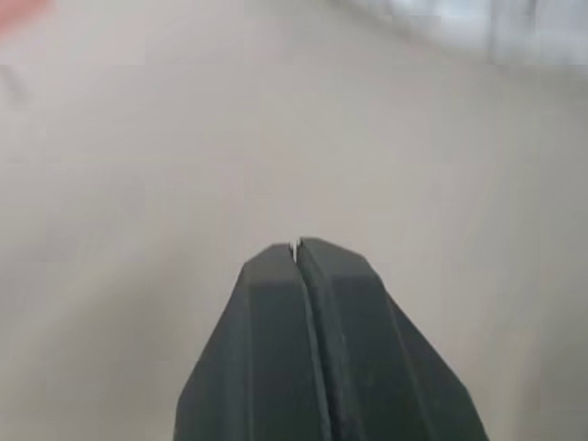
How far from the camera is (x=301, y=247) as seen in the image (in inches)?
3.45

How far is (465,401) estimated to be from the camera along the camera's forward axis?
0.208 ft

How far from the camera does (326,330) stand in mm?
68

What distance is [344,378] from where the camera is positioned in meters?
0.063

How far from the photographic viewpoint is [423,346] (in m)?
0.068

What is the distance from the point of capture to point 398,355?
6.6 cm

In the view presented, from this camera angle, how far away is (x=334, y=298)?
0.072 metres

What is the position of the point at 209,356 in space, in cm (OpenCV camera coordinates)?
(-0.9, 1.5, 6.7)

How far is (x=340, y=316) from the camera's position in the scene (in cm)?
6.9

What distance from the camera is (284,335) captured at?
6.7 cm

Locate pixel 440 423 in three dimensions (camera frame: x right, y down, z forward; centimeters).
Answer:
(1.4, 2.0, 6.1)
